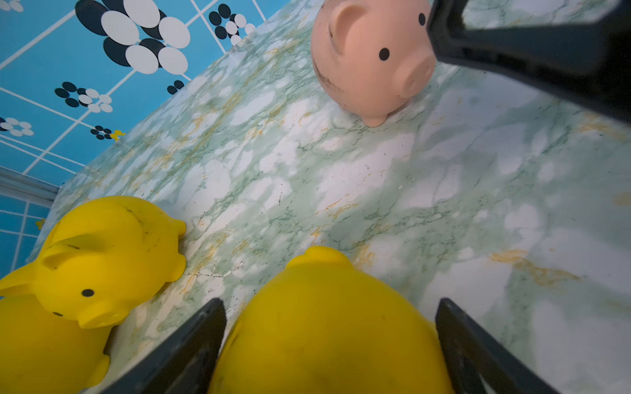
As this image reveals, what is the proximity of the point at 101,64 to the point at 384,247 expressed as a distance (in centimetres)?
65.6

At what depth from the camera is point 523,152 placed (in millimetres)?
160

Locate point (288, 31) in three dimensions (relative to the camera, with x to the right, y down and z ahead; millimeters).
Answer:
(-66, -252, 384)

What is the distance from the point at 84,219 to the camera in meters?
0.19

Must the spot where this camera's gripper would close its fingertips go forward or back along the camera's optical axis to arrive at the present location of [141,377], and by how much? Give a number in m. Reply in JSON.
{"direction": "back", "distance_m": 0.037}

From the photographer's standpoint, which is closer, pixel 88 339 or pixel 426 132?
pixel 426 132

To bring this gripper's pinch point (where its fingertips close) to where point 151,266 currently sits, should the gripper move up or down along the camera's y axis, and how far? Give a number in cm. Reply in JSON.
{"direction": "down", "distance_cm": 2.4}

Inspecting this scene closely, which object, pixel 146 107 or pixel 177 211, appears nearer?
pixel 177 211

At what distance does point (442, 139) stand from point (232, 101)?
31.6cm

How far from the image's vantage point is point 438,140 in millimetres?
190

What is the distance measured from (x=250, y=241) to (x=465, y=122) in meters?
0.22

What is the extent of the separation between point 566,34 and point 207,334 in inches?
5.37

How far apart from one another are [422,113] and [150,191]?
39.7 cm

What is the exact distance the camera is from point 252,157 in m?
0.28

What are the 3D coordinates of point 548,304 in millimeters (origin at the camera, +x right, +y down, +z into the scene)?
(124, 63, 123)

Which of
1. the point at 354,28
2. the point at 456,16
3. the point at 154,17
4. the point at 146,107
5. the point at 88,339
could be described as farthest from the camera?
the point at 146,107

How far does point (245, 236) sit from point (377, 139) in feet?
0.53

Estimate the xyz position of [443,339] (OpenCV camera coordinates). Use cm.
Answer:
(4.6, 5.7, 8.7)

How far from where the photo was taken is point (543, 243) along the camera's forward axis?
0.14 metres

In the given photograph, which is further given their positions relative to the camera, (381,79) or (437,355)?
(381,79)

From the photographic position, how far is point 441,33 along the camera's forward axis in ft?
0.25

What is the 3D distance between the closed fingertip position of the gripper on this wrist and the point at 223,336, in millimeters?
48

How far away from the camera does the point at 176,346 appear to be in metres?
0.07

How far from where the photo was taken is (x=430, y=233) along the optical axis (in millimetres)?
162

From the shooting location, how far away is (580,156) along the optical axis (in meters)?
0.14

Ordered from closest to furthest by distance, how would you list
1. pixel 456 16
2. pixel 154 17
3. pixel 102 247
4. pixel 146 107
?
1. pixel 456 16
2. pixel 102 247
3. pixel 154 17
4. pixel 146 107

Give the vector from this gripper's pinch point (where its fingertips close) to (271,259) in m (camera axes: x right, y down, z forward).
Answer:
(-0.051, 0.014, 0.111)
